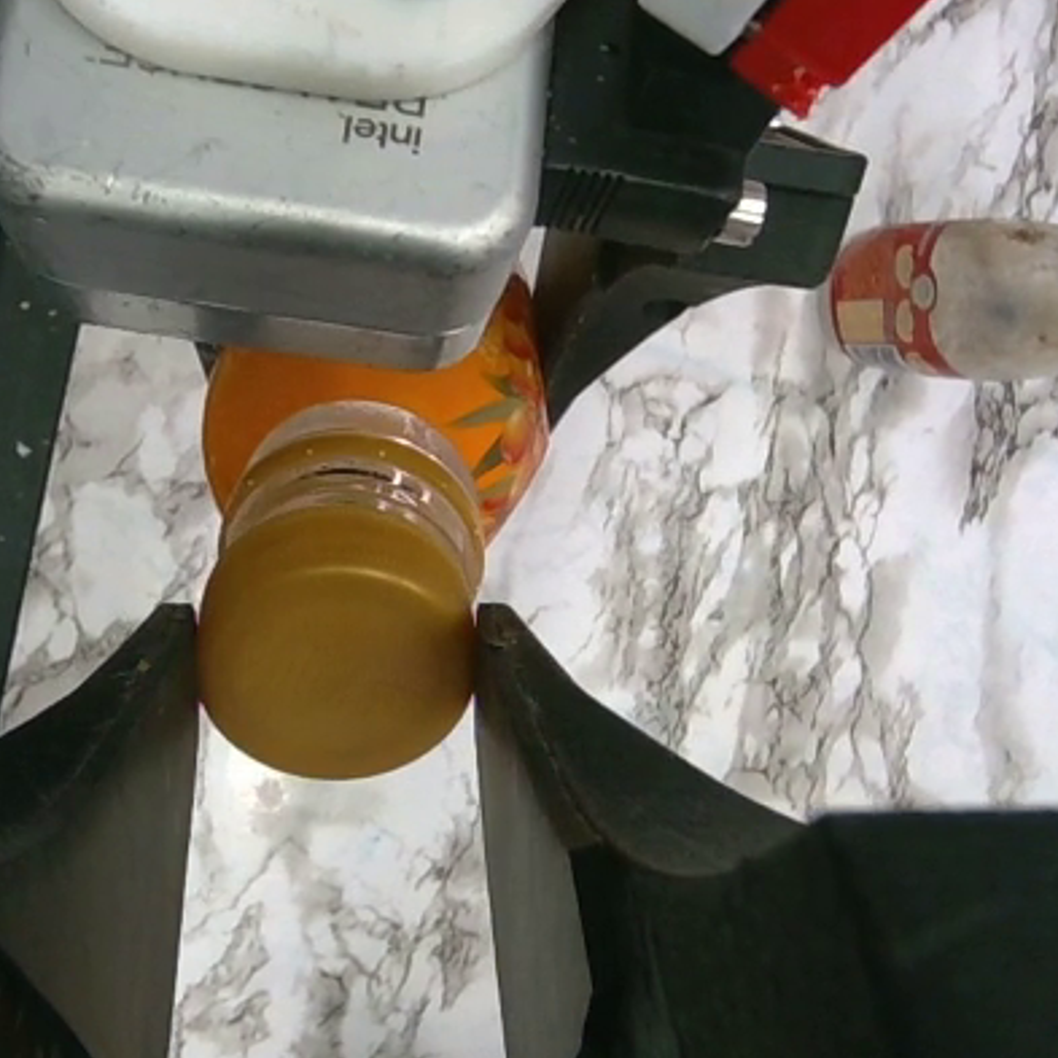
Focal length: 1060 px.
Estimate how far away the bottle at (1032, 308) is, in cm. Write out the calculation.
Physical size ≈ 4.8 cm
Endpoints: (1031, 223), (1033, 374)
Size in pixels = √((1033 − 1031)² + (374 − 223)²) = 151 px
Distance from the camera = focal length × physical size ÷ size in pixels = 1060 × 4.8 ÷ 151 = 33.7 cm
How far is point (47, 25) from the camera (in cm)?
7.3
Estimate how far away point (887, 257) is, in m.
0.383
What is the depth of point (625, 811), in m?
0.076
